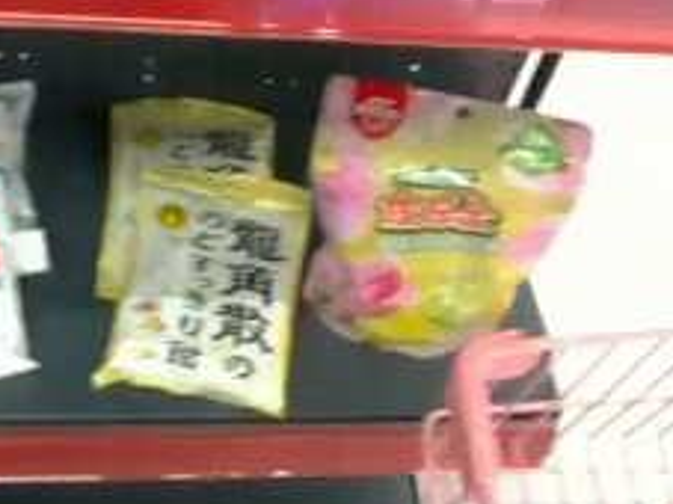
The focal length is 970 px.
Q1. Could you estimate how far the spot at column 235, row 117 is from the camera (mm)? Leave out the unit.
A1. 796

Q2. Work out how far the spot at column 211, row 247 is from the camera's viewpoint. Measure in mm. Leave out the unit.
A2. 711

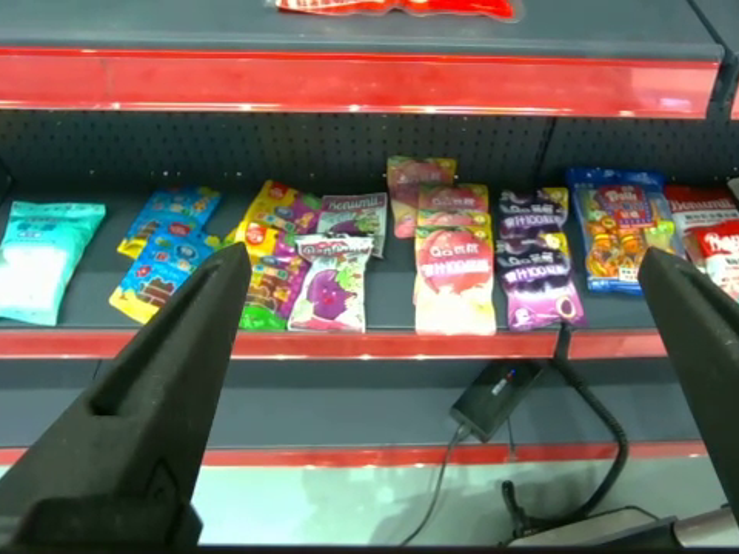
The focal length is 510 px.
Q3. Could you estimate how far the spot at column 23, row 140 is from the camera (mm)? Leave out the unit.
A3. 832

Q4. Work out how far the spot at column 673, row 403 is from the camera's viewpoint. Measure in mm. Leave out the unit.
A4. 1007

